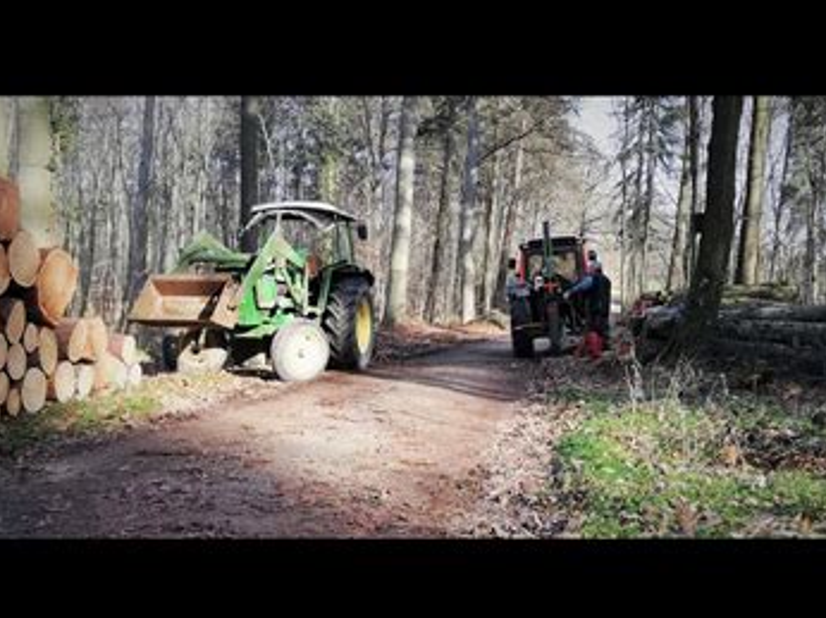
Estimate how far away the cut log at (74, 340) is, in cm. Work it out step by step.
Edges: (72, 317), (72, 362)
True size ≈ 32.5 cm
Apparent size = 362 - 317 = 45 px
Focal length ≈ 770 px
Depth = focal length * true size / apparent size = 770 * 32.5 / 45 = 556.1 cm
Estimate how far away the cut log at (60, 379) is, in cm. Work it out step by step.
Edges: (64, 361), (61, 402)
True size ≈ 29.6 cm
Apparent size = sqrt((64 - 61)^2 + (402 - 361)^2) = 41 px
Depth = focal length * true size / apparent size = 770 * 29.6 / 41 = 555.9 cm
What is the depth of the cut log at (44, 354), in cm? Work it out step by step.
Edges: (50, 329), (43, 372)
True size ≈ 29.8 cm
Apparent size = sqrt((50 - 43)^2 + (372 - 329)^2) = 44 px
Depth = focal length * true size / apparent size = 770 * 29.8 / 44 = 521.5 cm
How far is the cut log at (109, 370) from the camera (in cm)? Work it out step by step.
Edges: (109, 353), (109, 390)
True size ≈ 28.9 cm
Apparent size = 390 - 353 = 37 px
Depth = focal length * true size / apparent size = 770 * 28.9 / 37 = 601.4 cm
